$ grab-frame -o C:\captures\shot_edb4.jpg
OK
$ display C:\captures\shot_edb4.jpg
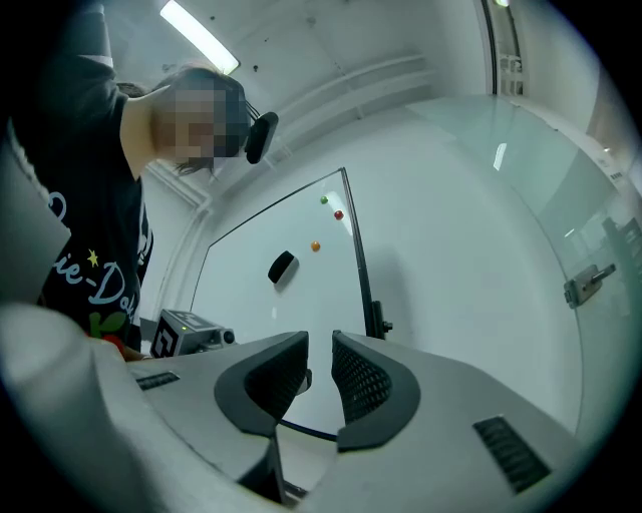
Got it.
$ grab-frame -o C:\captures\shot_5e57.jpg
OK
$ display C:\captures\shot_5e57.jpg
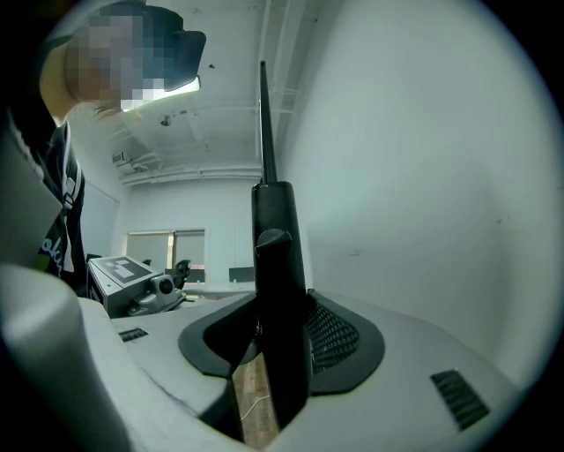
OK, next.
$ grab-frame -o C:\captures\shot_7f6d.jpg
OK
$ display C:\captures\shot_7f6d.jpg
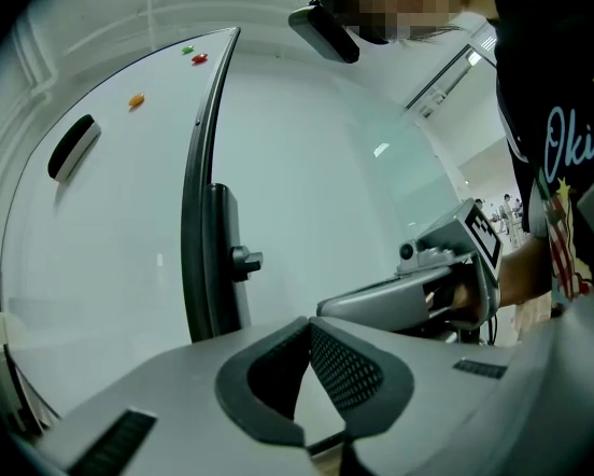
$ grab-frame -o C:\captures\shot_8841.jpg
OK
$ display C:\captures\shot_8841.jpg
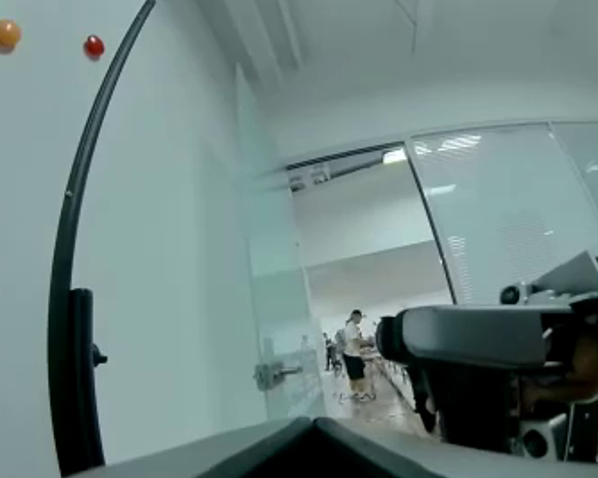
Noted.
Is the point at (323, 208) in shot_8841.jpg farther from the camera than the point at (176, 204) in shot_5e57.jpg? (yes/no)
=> Yes.
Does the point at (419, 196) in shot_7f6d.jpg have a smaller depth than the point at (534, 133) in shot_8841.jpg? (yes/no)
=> Yes.
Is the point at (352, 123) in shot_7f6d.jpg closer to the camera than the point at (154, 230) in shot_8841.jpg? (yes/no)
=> No.
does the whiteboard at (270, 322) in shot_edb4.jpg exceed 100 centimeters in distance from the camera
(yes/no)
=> No.
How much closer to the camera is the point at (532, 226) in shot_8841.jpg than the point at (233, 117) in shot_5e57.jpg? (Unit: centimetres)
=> 45.0 centimeters.
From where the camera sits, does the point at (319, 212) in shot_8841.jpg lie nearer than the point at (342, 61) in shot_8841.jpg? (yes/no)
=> No.
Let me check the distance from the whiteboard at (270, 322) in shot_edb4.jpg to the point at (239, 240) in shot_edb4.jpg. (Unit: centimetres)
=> 54.9 centimeters.
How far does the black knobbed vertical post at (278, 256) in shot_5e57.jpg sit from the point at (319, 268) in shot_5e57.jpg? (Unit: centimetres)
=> 118.6 centimeters.
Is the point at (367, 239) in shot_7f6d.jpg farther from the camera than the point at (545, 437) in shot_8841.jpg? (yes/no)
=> Yes.
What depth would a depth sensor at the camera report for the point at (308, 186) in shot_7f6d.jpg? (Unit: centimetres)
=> 85.6 centimeters.
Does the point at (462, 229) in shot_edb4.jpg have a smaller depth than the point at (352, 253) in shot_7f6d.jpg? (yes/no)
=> Yes.
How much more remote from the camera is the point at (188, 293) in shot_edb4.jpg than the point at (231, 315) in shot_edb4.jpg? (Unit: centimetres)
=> 99.7 centimeters.
